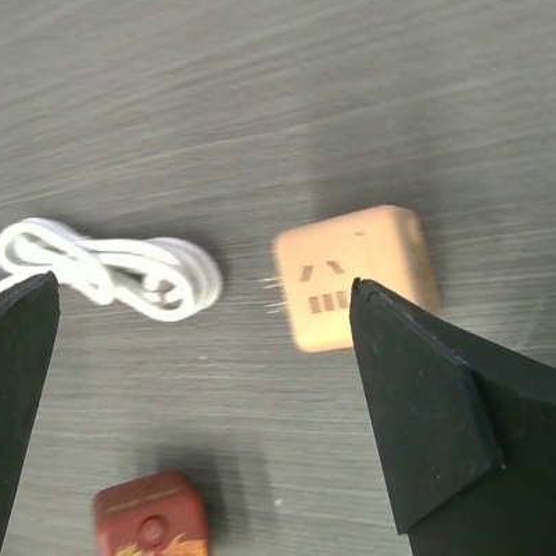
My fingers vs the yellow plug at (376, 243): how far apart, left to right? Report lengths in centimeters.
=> 7.2 cm to the right
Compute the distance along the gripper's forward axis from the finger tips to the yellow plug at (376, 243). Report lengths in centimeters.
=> 5.8 cm
